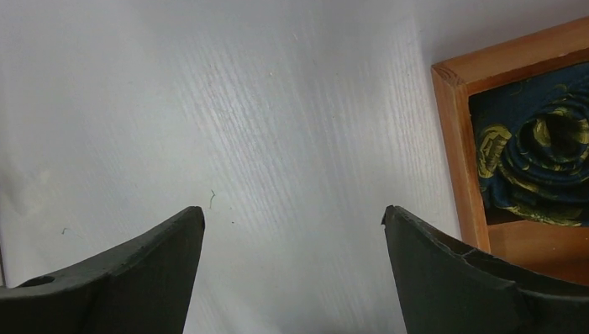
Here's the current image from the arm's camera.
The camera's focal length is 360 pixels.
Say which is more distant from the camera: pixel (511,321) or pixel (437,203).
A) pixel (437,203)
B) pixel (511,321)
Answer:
A
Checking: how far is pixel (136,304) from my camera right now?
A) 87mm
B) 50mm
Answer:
A
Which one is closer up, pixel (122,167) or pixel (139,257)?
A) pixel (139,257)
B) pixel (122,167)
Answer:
A
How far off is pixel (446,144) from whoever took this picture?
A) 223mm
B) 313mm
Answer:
A
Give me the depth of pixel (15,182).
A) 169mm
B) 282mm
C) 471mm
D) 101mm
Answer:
B
